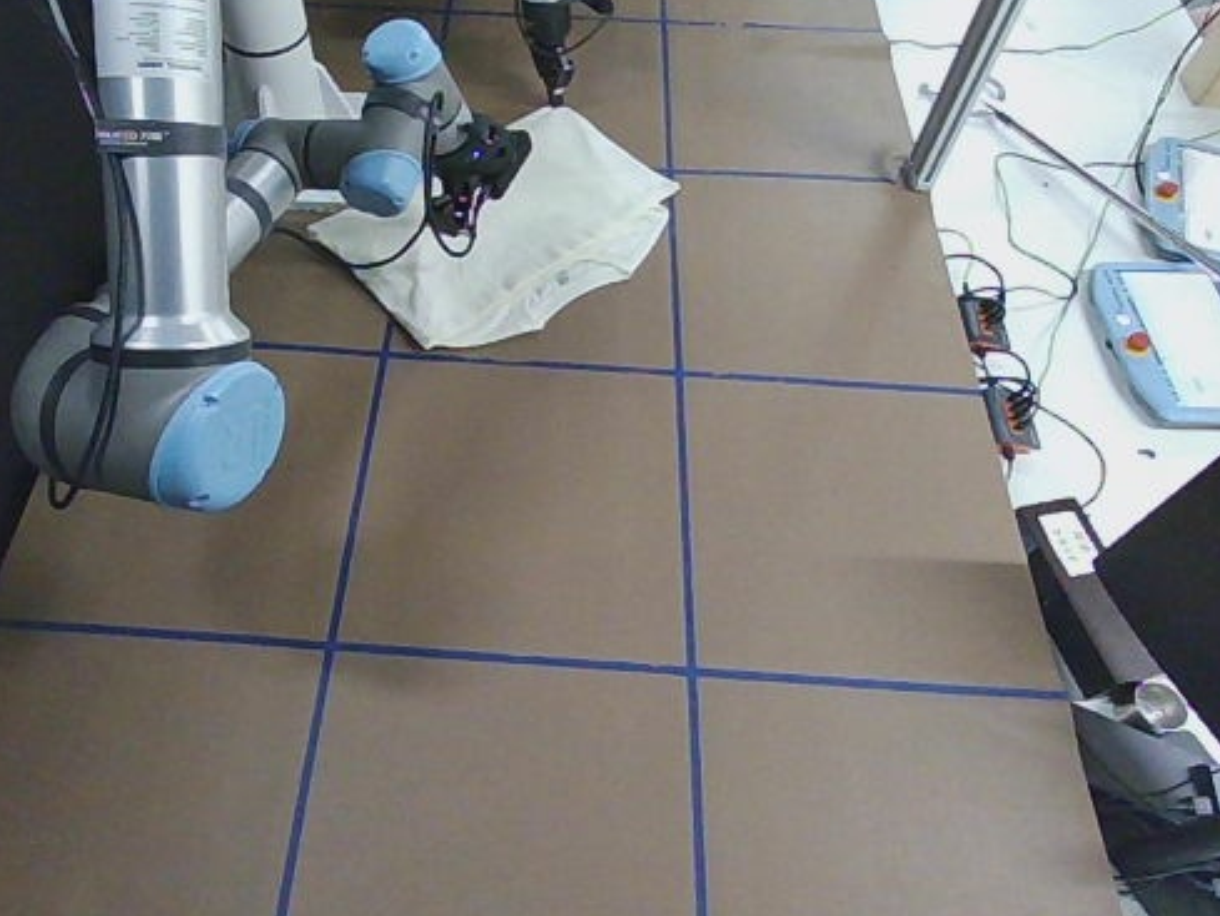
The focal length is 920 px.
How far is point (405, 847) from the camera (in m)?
0.905
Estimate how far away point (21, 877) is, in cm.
88.9
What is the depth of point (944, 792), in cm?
93.4
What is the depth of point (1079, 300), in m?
1.433
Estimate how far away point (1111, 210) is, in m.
1.554
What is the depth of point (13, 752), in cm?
95.5
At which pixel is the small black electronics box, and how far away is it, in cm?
(981, 315), 137.7 cm
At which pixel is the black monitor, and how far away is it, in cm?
(1211, 585), 86.8 cm
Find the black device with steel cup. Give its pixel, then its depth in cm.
(1173, 812), 97.8 cm
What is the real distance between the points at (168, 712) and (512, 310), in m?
0.659
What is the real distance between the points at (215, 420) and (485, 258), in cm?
74.0
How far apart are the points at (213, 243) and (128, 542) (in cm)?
55.8
